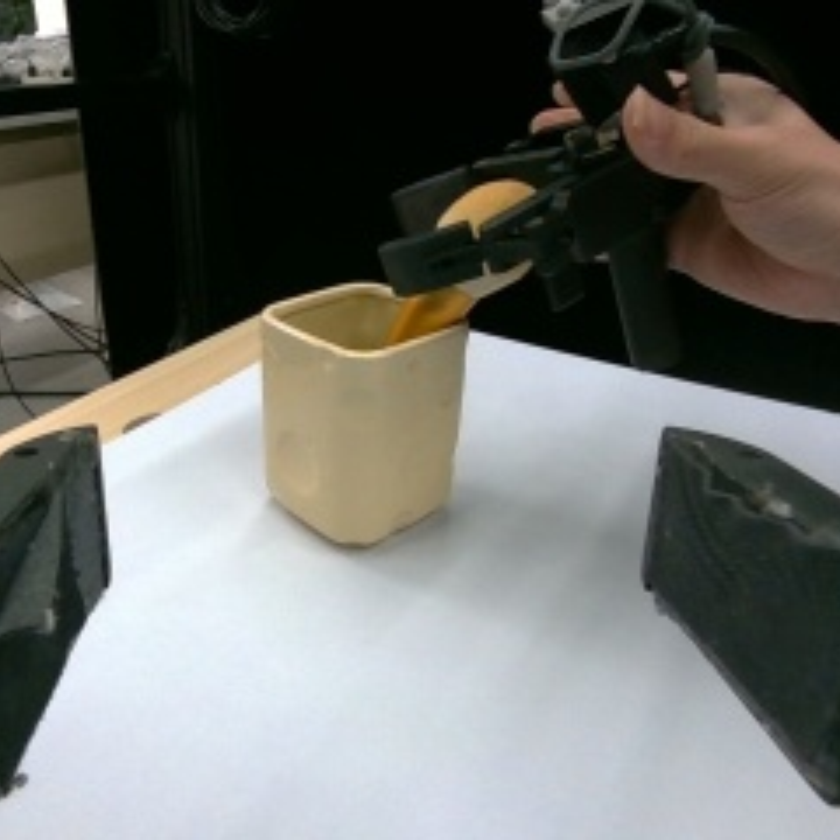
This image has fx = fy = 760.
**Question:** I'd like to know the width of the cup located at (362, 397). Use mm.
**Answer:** approximately 97 millimeters

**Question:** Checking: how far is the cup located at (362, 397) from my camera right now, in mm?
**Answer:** approximately 336 millimeters

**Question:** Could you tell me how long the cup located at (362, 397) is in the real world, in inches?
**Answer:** approximately 5.4 inches

